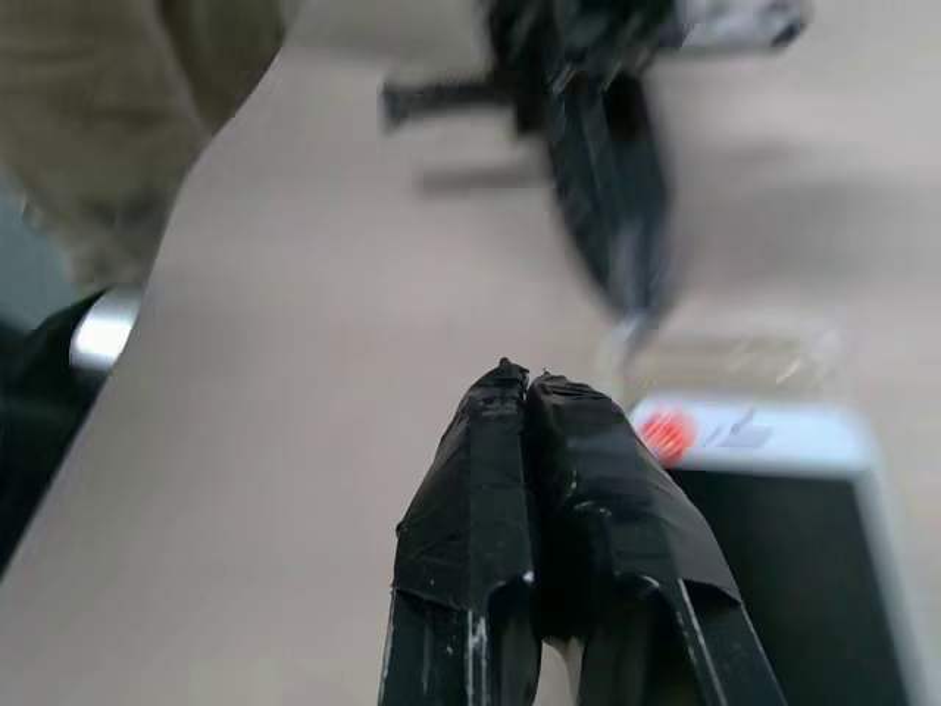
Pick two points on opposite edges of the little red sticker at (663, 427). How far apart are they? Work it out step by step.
True size: about 1.2 cm
Edge pixels: (650, 415), (686, 450)
Apparent size = sqrt((686 - 650)^2 + (450 - 415)^2) = 50 px
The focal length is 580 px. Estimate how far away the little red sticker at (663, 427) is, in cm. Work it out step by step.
Distance = focal length * true size / apparent size = 580 * 1.2 / 50 = 13.9 cm
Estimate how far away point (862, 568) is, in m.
0.12
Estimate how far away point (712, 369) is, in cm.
15.2
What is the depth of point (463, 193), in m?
0.20
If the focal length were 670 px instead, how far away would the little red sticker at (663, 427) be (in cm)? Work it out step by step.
Distance = focal length * true size / apparent size = 670 * 1.2 / 50 = 16.1 cm
